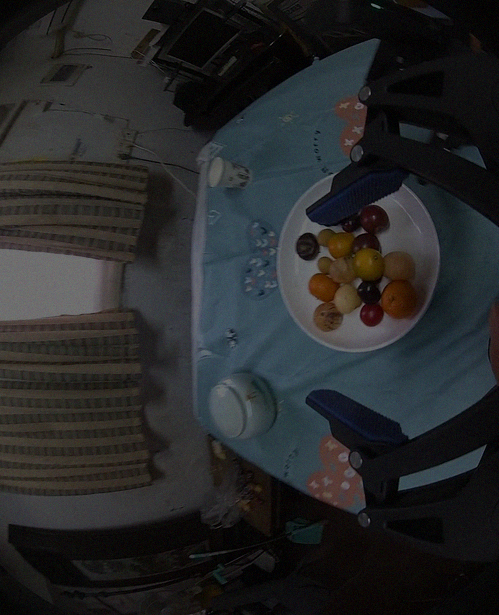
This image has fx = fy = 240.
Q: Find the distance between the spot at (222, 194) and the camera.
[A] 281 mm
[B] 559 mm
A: B
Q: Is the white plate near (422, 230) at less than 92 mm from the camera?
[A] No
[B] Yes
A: A
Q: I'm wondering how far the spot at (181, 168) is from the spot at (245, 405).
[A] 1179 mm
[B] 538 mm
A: A
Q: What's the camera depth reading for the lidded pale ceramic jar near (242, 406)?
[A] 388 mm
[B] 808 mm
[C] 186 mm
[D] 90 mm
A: A
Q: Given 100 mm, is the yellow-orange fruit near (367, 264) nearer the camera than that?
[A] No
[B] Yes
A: A
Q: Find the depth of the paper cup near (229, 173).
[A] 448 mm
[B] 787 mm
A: A
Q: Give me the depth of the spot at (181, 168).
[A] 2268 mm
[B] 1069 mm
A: B
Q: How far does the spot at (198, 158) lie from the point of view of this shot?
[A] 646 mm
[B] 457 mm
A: A
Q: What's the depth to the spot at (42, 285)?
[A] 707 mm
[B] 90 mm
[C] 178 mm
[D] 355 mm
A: A
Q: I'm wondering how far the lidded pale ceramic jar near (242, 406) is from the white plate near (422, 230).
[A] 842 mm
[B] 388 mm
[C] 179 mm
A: B
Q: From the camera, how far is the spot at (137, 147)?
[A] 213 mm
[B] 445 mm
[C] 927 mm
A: C
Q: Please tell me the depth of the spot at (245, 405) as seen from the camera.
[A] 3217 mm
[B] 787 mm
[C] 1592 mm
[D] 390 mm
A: D
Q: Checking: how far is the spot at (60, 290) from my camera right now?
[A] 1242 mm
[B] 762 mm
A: B
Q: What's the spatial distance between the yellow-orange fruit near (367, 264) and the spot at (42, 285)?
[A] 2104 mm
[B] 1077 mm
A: B
